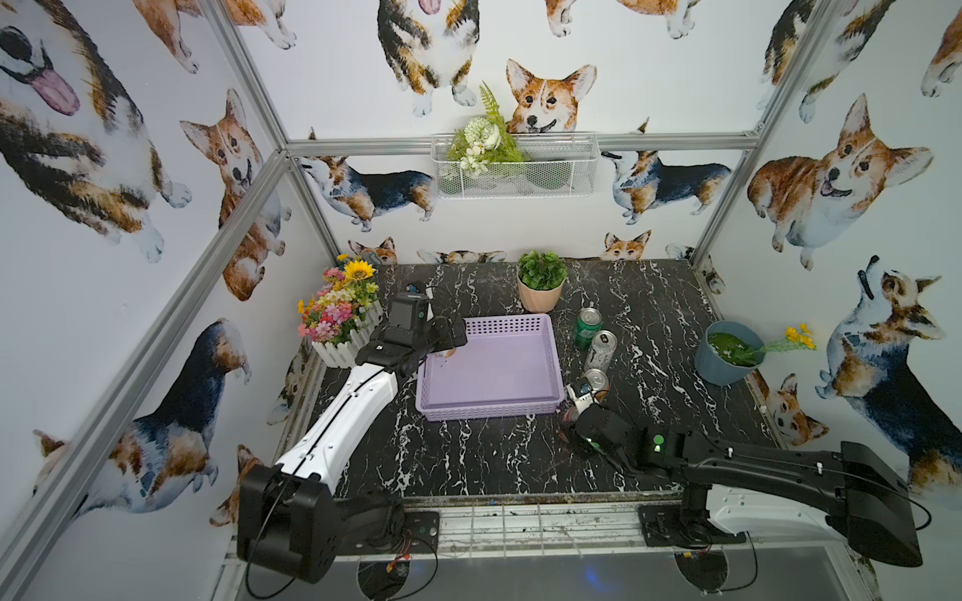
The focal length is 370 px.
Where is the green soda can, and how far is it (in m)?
(589, 321), 0.962 m
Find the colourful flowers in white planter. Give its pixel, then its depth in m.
(344, 307), 0.901 m
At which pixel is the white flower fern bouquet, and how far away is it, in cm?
(484, 140), 79.3 cm
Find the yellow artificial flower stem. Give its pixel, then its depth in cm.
(793, 340), 82.9 cm
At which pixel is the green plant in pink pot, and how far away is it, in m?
(541, 276), 1.019 m
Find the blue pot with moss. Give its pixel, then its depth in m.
(730, 352), 0.928 m
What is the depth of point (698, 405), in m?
0.926
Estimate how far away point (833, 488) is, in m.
0.442
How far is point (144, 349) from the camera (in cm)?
55.2
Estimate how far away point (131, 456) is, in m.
0.550
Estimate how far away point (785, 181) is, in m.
0.896
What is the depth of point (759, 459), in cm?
49.7
